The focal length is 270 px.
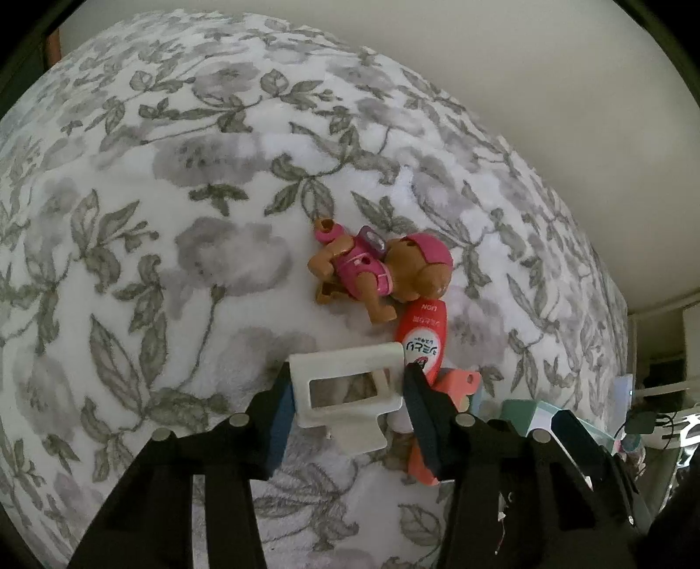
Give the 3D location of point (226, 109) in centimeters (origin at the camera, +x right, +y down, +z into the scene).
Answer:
(-9.4, -14.7, 15.2)

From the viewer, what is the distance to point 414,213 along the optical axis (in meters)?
0.176

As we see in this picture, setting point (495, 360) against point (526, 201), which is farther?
point (526, 201)

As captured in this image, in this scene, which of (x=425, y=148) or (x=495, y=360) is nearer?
(x=495, y=360)

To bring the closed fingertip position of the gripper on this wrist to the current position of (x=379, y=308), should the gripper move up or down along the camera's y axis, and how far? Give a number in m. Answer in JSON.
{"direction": "up", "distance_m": 0.031}

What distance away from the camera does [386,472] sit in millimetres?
132

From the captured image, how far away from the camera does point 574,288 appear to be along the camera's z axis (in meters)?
0.244

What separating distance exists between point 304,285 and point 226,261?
4.4 centimetres

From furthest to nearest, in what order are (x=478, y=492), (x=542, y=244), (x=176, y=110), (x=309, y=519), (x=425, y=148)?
(x=542, y=244)
(x=425, y=148)
(x=176, y=110)
(x=309, y=519)
(x=478, y=492)

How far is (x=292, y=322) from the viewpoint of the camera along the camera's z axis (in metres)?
0.136

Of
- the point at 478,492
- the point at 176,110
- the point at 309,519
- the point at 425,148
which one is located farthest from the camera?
the point at 425,148

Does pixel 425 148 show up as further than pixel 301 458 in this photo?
Yes

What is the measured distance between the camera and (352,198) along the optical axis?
0.535 ft

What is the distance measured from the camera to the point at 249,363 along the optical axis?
12.4cm

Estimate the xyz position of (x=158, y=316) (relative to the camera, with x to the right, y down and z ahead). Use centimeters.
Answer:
(-9.8, 0.8, 11.3)

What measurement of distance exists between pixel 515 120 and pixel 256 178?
359mm

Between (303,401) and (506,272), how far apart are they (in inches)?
7.33

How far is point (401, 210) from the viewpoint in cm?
17.3

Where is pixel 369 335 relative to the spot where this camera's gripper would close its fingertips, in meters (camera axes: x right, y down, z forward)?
(0.012, -0.016, 0.017)

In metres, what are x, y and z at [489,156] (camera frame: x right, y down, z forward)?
(0.156, -0.160, 0.238)

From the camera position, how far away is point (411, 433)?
14.3 centimetres

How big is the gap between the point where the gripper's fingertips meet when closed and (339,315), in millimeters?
31

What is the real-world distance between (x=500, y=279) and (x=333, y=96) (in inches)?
8.31

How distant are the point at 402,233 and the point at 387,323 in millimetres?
60

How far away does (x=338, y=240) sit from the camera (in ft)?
0.431

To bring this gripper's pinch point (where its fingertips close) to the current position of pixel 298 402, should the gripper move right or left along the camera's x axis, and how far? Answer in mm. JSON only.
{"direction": "left", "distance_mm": 21}

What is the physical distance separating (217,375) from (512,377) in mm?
203
